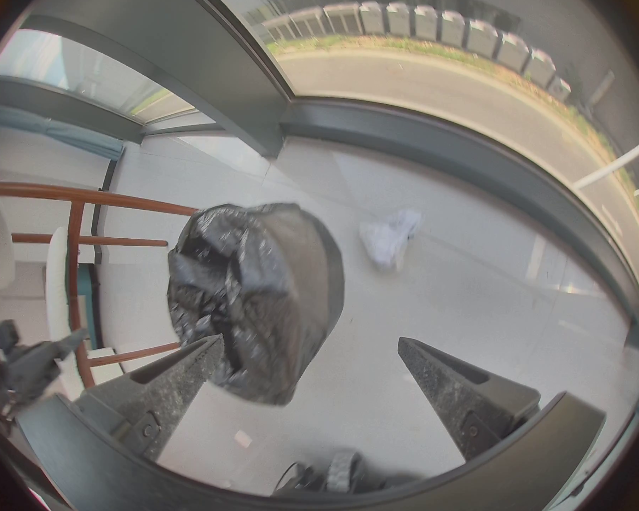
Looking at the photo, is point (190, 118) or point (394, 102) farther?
point (190, 118)

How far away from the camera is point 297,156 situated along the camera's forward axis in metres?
0.426

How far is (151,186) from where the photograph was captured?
71.8cm

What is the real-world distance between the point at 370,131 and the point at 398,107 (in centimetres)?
8.2

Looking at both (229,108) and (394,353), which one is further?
(394,353)

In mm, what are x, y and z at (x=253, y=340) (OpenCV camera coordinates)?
(-58, 76, 150)

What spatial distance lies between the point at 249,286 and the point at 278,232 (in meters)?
0.058

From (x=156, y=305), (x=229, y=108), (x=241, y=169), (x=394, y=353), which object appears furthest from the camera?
(x=156, y=305)

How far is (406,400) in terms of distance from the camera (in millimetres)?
328

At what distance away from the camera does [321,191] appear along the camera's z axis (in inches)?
15.94

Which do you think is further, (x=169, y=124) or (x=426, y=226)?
(x=169, y=124)

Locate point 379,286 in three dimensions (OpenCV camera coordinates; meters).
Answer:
(0.121, 0.062, 0.362)

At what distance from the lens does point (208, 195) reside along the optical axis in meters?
0.533

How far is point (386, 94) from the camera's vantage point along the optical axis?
27.5 centimetres

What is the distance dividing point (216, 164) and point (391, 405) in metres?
0.853

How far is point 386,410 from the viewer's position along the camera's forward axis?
34.0 cm

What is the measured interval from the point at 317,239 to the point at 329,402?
0.428 metres

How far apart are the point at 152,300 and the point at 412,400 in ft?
3.557

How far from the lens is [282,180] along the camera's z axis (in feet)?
1.440

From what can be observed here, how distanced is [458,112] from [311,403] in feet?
2.357

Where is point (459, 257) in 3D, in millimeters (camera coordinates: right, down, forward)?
(276, 6, 310)

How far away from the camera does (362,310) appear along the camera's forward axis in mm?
371

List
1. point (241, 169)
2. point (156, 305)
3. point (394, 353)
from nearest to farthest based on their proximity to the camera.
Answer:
1. point (394, 353)
2. point (241, 169)
3. point (156, 305)
